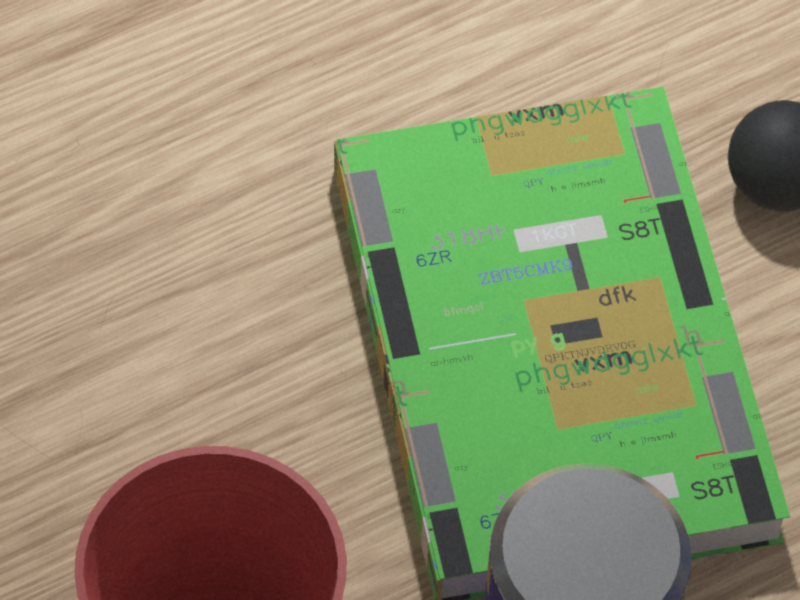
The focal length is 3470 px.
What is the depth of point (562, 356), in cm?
128.4
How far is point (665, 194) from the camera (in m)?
1.320
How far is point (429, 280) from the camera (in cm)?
129.9
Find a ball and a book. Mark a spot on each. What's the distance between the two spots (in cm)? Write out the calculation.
Ball: pixel (768, 156), depth ≈ 131.1 cm
Book: pixel (552, 322), depth ≈ 129.1 cm
Gap in the image plane ≈ 10.3 cm
Depth gap = 131.1 − 129.1 = 2.0 cm
Straight-line distance = √(gap in the image plane² + depth gap²) = √(10.3² + 2.0²) = 10.5 cm
